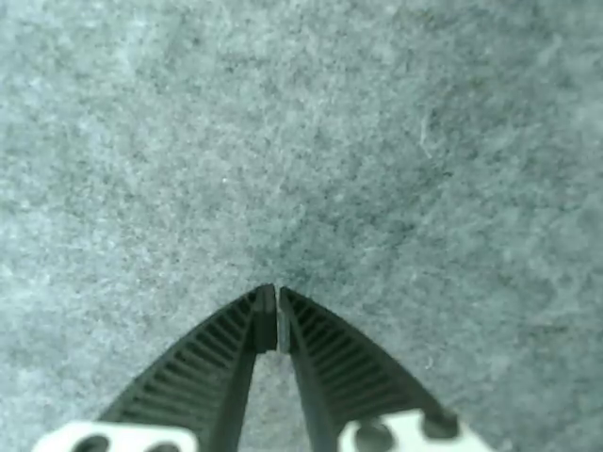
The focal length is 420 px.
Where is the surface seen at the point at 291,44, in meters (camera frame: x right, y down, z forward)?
(-0.002, -0.046, 0.107)

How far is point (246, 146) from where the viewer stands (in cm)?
11.4

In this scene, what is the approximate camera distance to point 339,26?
0.106 metres

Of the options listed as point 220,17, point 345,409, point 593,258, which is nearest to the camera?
point 345,409

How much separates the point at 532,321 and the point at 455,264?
0.106ft

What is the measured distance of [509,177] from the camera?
119 mm

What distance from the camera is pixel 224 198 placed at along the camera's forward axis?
0.118 metres

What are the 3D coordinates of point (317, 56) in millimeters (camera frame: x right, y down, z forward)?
(4, -43, 108)

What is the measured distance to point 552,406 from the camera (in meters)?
0.141

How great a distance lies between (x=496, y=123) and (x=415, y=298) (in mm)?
54

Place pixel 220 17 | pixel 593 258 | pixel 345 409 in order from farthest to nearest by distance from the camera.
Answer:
pixel 593 258
pixel 220 17
pixel 345 409

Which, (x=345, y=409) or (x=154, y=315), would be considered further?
(x=154, y=315)

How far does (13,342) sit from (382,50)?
0.135 meters

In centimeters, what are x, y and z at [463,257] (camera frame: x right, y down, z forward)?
(4.8, 0.9, 12.5)

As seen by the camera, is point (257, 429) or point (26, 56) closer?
point (26, 56)

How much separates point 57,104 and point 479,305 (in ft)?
0.429

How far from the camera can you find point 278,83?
110mm

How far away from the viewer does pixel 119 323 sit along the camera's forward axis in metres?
0.128

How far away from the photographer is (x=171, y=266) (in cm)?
12.3

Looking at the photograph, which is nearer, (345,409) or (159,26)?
(345,409)

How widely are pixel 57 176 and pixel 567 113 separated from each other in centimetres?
13.8

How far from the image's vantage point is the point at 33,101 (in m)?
0.110

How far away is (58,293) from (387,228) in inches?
3.83
